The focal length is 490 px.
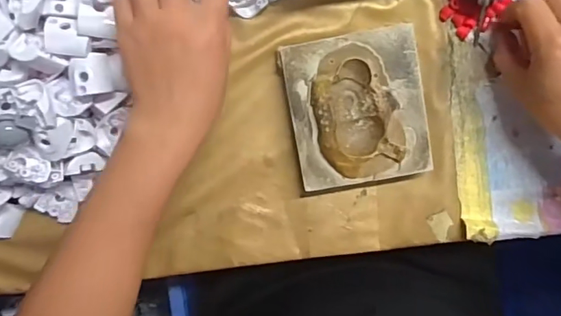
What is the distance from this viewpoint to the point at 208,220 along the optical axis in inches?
16.88

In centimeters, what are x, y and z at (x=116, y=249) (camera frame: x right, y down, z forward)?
(-10.7, 5.9, 32.0)

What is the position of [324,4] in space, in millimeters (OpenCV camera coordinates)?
(36, -123, 393)

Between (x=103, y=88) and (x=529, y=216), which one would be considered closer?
(x=103, y=88)

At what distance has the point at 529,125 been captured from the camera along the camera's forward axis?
0.402 metres

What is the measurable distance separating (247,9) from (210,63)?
0.098 meters

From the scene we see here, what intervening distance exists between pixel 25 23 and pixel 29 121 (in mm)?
69

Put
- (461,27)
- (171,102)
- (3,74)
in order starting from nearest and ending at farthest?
(171,102) → (3,74) → (461,27)

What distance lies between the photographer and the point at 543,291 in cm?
101.2

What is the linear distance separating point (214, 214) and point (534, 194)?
0.273 m

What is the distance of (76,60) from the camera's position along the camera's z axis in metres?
0.354

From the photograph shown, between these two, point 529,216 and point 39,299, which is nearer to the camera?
point 39,299

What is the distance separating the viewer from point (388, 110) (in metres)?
0.376

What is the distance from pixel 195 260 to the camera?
43.5cm

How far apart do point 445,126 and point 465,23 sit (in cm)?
8.3

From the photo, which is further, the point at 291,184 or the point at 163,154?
the point at 291,184

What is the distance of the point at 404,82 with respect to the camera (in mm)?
379

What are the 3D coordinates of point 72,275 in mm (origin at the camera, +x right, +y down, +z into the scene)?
(-133, 75, 313)

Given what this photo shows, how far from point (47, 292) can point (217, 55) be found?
18.6cm

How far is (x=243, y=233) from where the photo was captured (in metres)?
0.434

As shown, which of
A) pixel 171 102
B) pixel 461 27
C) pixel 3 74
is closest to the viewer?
pixel 171 102

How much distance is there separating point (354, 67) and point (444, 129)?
9.5 cm

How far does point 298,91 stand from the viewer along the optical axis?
0.384 meters
